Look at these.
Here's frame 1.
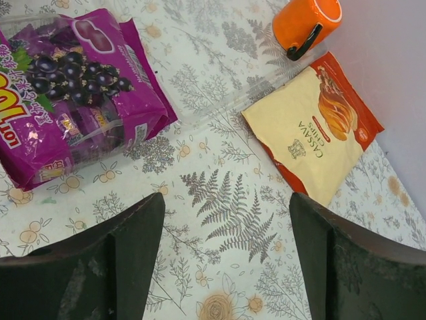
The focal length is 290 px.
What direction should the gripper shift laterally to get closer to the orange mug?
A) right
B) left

A

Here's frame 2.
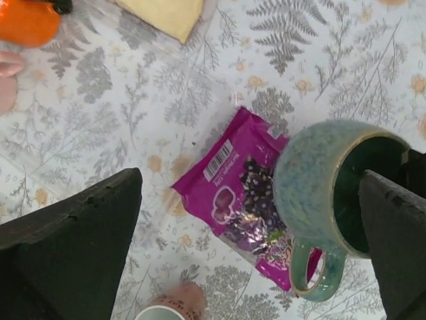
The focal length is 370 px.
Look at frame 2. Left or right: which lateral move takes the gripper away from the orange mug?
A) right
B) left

A

